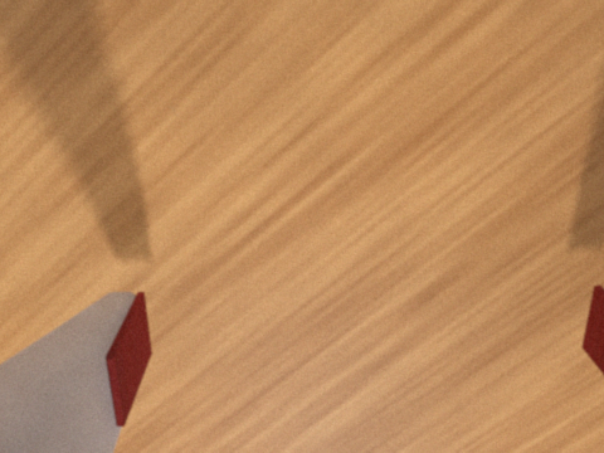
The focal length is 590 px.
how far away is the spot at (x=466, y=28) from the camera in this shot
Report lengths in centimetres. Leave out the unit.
12.5
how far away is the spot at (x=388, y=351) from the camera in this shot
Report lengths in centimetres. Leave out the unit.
15.6
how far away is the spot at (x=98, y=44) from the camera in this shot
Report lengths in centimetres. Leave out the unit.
12.5
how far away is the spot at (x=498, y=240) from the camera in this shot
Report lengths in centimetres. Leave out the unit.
14.4
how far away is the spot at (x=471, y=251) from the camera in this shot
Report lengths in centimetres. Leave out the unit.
14.5
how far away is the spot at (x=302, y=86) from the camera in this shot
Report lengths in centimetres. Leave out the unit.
12.9
